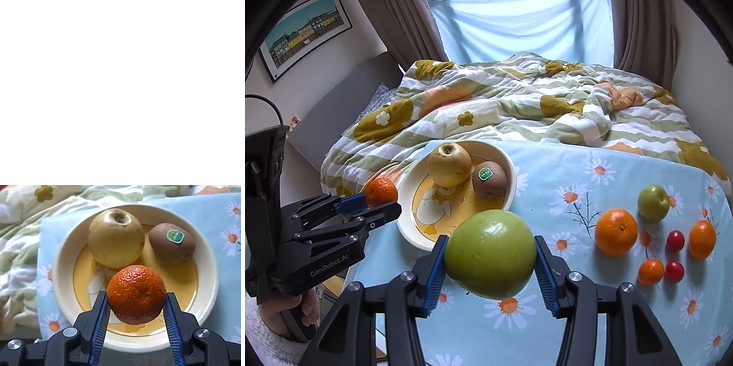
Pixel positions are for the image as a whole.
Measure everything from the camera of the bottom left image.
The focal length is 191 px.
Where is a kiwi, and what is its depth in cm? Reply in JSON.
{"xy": [171, 243], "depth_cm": 22.9}
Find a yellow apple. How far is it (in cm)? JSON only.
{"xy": [115, 237], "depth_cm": 20.6}
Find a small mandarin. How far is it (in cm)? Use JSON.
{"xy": [136, 294], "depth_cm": 10.0}
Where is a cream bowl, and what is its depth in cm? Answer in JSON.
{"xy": [209, 257], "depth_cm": 22.8}
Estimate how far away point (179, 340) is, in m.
0.077
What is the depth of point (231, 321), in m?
0.213
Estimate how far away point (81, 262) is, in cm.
24.5
